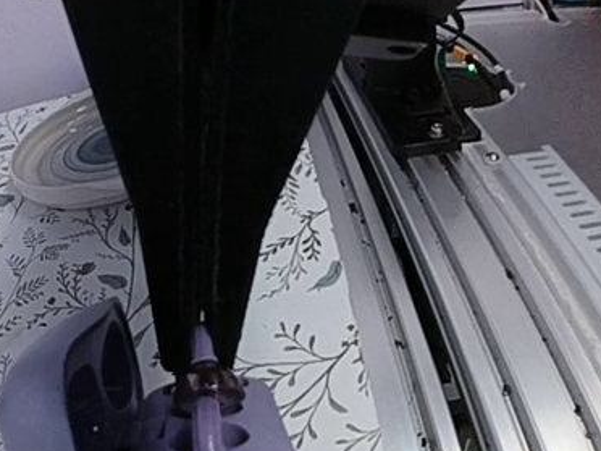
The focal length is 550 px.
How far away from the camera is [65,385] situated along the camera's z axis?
68 millimetres

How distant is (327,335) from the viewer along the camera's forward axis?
0.27 m

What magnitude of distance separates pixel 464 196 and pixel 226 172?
11.35 inches

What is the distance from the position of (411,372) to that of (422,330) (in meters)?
0.03

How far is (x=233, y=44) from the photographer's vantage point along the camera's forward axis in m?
0.08

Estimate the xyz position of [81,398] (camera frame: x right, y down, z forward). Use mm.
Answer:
(-31, 25, 72)

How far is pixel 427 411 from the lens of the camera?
232 mm

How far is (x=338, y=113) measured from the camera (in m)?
0.48

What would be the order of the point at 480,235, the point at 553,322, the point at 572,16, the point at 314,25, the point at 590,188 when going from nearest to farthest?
the point at 314,25 < the point at 553,322 < the point at 480,235 < the point at 590,188 < the point at 572,16

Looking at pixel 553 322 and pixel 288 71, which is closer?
pixel 288 71

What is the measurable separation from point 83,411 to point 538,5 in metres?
0.71

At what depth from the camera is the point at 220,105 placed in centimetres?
8.1

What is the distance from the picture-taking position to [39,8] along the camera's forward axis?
565 millimetres

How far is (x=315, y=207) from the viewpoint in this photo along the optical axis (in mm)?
354

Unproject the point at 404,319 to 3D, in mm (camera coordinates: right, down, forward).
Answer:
(54, 48, 279)

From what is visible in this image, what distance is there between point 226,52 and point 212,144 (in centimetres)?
1.5

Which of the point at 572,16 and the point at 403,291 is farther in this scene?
the point at 572,16

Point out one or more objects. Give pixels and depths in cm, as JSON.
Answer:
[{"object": "pale ringed plate", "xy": [78, 154], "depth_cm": 43.7}]
